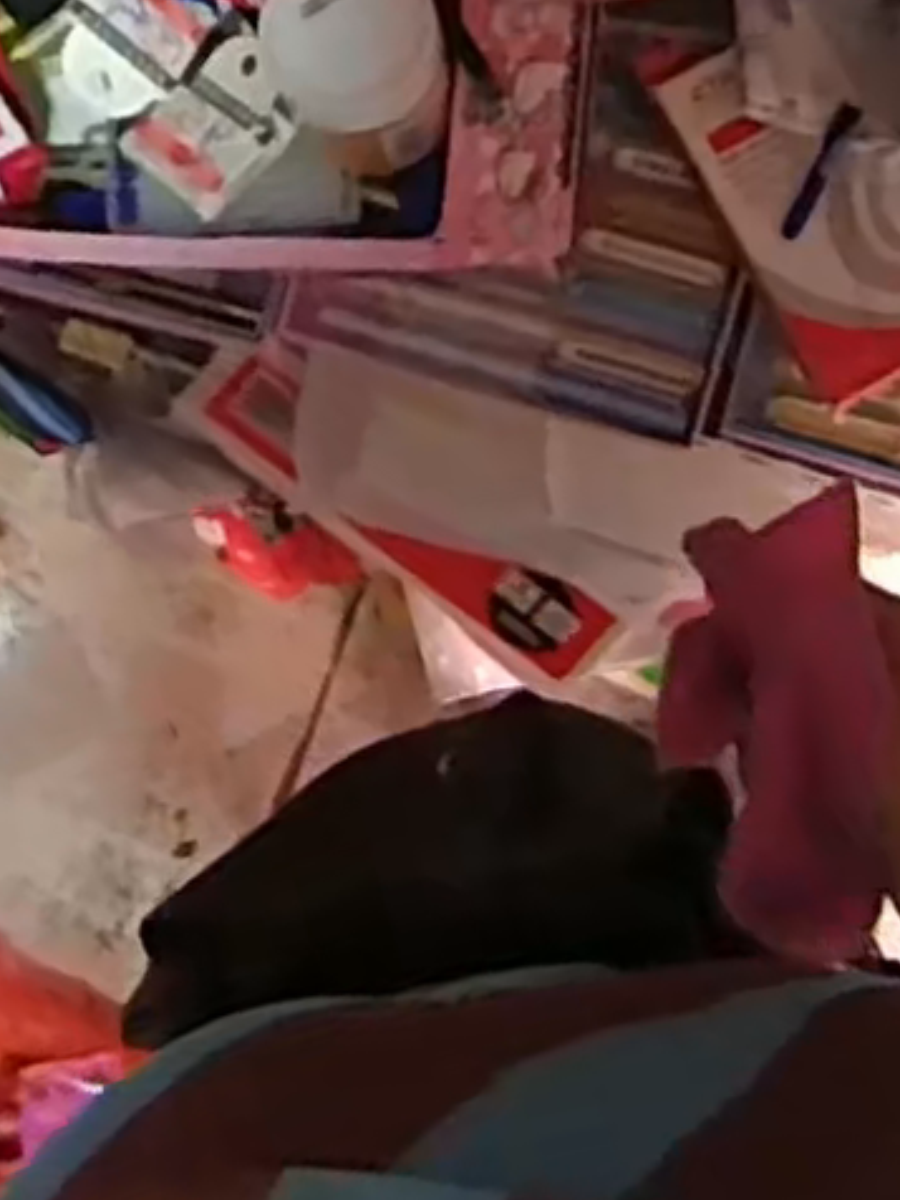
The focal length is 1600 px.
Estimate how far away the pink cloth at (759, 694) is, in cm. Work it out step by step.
Opposite edges: (827, 485), (827, 965)
Actual span ≈ 14.0 cm
Span in the image = 965 - 485 = 480 px
Depth = focal length × actual span / span in the image = 1600 × 14.0 / 480 = 46.7 cm
